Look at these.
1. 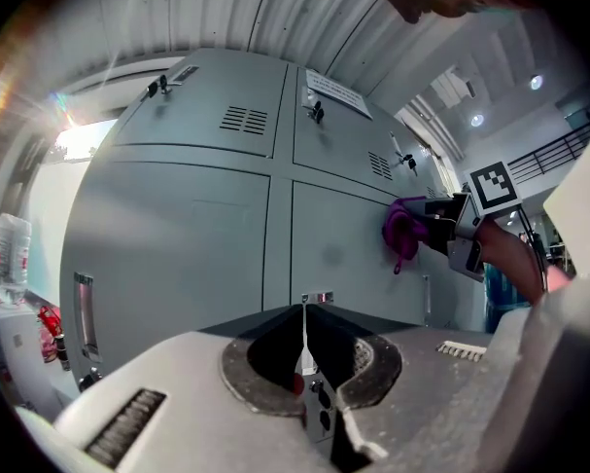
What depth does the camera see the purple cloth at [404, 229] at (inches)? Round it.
8 inches
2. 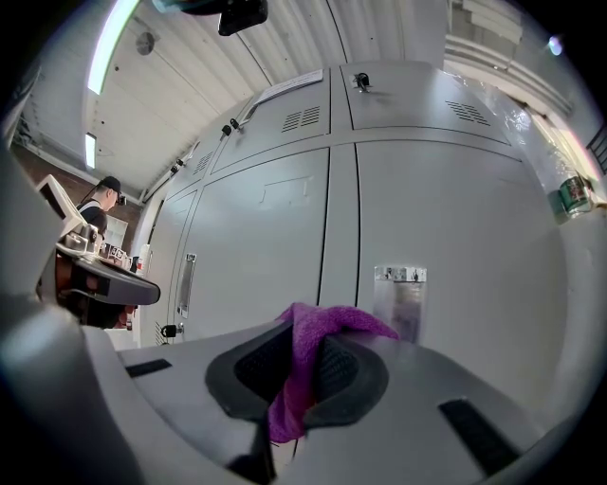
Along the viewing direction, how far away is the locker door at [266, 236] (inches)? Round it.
6 inches
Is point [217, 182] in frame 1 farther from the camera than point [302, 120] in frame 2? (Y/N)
N
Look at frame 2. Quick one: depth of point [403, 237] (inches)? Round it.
4 inches
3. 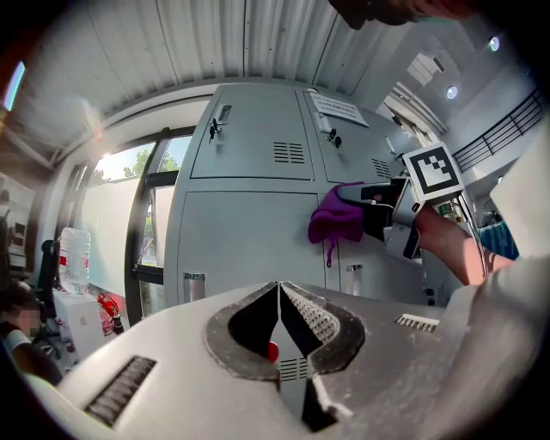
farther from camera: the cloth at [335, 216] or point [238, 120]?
Point [238, 120]
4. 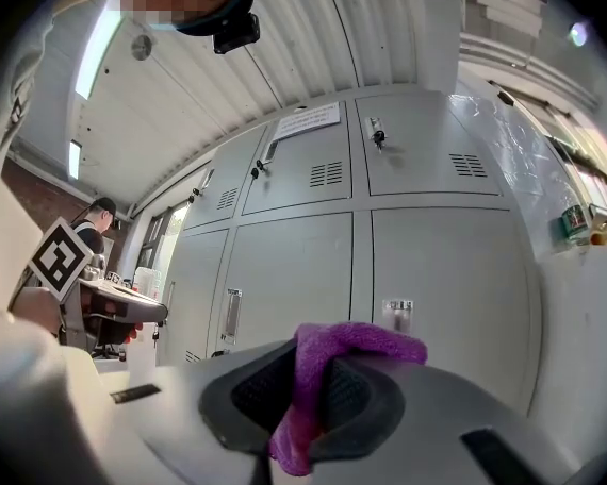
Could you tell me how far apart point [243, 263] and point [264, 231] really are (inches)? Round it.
3 inches
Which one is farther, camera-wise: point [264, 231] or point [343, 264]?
Point [264, 231]
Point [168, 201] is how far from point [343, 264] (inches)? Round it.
131 inches
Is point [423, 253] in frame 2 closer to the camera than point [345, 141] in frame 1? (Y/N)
Y
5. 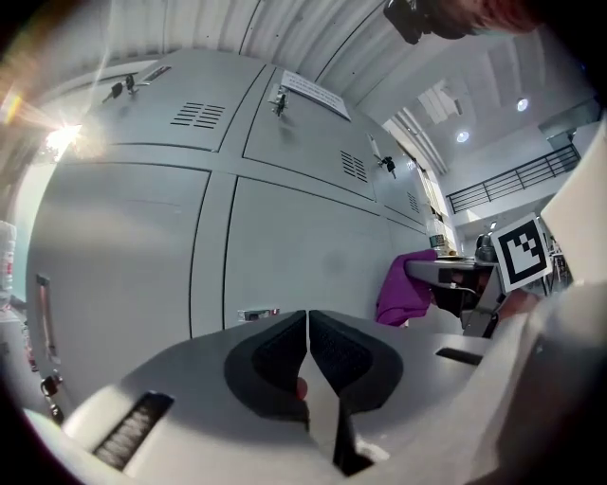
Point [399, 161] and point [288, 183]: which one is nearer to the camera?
Point [288, 183]
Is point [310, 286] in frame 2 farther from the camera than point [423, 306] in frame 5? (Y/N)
N
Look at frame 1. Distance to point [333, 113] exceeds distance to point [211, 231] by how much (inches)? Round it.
5 inches
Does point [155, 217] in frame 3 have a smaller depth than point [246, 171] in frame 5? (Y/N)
N
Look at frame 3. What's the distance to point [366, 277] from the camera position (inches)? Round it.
9 inches
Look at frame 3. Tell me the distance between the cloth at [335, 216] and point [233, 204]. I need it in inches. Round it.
7 inches
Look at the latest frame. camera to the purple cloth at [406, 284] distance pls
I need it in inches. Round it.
7 inches
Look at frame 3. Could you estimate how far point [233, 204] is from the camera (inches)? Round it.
9 inches
